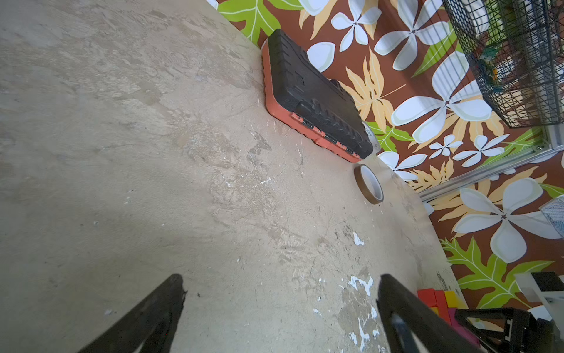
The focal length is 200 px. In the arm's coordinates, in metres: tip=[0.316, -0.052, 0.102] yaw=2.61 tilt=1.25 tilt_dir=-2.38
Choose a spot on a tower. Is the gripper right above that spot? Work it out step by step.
Tower: at (433, 301)
Spot straight below the gripper: (201, 311)
Gap right in the image ≈ 0.429 m
Gap up in the image ≈ 0.040 m
Image right, in the arm's axes = (cos(yaw), sin(yaw)) = (cos(2.61), sin(2.61)) = (-0.862, 0.507)
Image up, in the arm's axes = (-sin(yaw), cos(yaw)) = (-0.507, -0.862)
Move = gap right × image right + gap up × image up = 0.429 × (-0.862, 0.507) + 0.040 × (-0.507, -0.862) = (-0.390, 0.183) m
Target = tip + move = (0.316, -0.052) + (-0.390, 0.183) = (-0.074, 0.131) m
Length of the move = √((-0.390)² + 0.183²) = 0.431 m
Lined up (within 0.02 m)? 0.431 ≥ 0.02, so no
